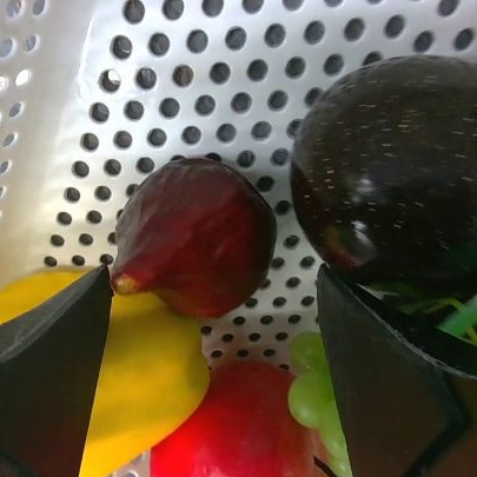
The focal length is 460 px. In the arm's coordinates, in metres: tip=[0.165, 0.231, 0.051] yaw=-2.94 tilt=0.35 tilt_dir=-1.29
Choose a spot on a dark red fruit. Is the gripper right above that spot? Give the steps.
Dark red fruit: pixel (196, 226)
Where the gripper would land: (213, 279)
Gap right in the image: about -0.004 m
Gap up in the image: about 0.025 m
Image right, in the arm's axes = (cos(yaw), sin(yaw)) = (cos(-2.94), sin(-2.94)) = (-0.980, -0.200)
Image up, in the arm's axes = (-sin(yaw), cos(yaw)) = (0.200, -0.980)
Move = gap right * image right + gap up * image up = -0.004 * (-0.980, -0.200) + 0.025 * (0.200, -0.980) = (0.009, -0.024) m
New position = tip + move = (0.165, 0.231) + (0.009, -0.024) = (0.174, 0.207) m
Length of the move = sqrt(0.009^2 + (-0.024)^2) = 0.026 m
Lined up (within 0.02 m)? 0.026 >= 0.02, so no
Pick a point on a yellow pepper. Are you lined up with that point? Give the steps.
Yellow pepper: pixel (152, 388)
Where the gripper would land: (213, 279)
Gap right in the image: about -0.018 m
Gap up in the image: about -0.021 m
Image right, in the arm's axes = (cos(yaw), sin(yaw)) = (cos(-2.94), sin(-2.94)) = (-0.980, -0.200)
Image up, in the arm's axes = (-sin(yaw), cos(yaw)) = (0.200, -0.980)
Move = gap right * image right + gap up * image up = -0.018 * (-0.980, -0.200) + (-0.021) * (0.200, -0.980) = (0.013, 0.024) m
New position = tip + move = (0.165, 0.231) + (0.013, 0.024) = (0.178, 0.255) m
Length of the move = sqrt(0.013^2 + 0.024^2) = 0.027 m
Lined up (within 0.02 m)? 0.027 >= 0.02, so no
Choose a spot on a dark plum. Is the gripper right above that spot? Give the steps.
Dark plum: pixel (426, 179)
Where the gripper would land: (213, 279)
Gap right in the image: about 0.050 m
Gap up in the image: about 0.047 m
Image right, in the arm's axes = (cos(yaw), sin(yaw)) = (cos(-2.94), sin(-2.94)) = (-0.980, -0.200)
Image up, in the arm's axes = (-sin(yaw), cos(yaw)) = (0.200, -0.980)
Move = gap right * image right + gap up * image up = 0.050 * (-0.980, -0.200) + 0.047 * (0.200, -0.980) = (-0.040, -0.056) m
New position = tip + move = (0.165, 0.231) + (-0.040, -0.056) = (0.125, 0.175) m
Length of the move = sqrt((-0.040)^2 + (-0.056)^2) = 0.069 m
Lined up (within 0.02 m)? 0.069 >= 0.02, so no
